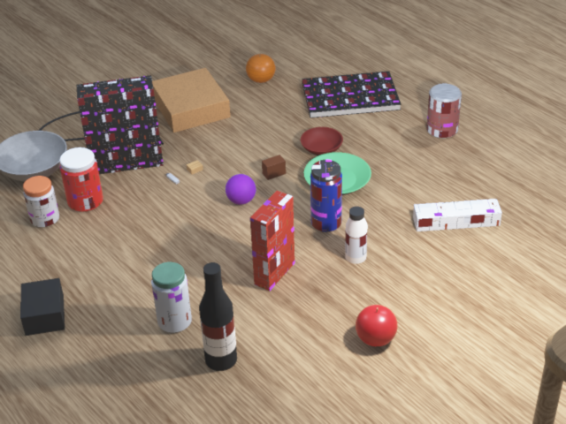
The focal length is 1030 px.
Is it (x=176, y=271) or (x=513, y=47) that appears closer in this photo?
(x=176, y=271)

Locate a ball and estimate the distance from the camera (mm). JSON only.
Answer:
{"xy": [240, 189], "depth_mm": 2196}

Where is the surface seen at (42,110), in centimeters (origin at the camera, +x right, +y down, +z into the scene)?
(-59.6, -25.1, 254.3)

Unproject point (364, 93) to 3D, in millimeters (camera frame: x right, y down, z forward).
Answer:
(202, -294, 2532)

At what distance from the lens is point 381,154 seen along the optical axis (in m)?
2.367

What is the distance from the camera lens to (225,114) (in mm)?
2485

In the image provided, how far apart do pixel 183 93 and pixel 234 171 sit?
0.286 m

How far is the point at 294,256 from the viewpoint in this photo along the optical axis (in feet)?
6.817

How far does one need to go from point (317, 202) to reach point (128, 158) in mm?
484

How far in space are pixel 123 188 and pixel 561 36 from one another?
1.258 metres

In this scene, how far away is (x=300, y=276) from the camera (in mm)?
2063

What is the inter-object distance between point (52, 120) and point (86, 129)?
11.06 inches

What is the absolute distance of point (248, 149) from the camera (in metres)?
2.395

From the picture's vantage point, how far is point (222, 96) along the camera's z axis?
247.4 cm

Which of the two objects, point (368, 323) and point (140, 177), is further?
point (140, 177)

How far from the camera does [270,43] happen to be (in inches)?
108.50

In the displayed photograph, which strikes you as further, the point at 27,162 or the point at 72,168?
the point at 27,162

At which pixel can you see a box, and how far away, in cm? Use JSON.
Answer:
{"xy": [190, 100], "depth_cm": 246.7}

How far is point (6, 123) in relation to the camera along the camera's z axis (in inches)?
98.67
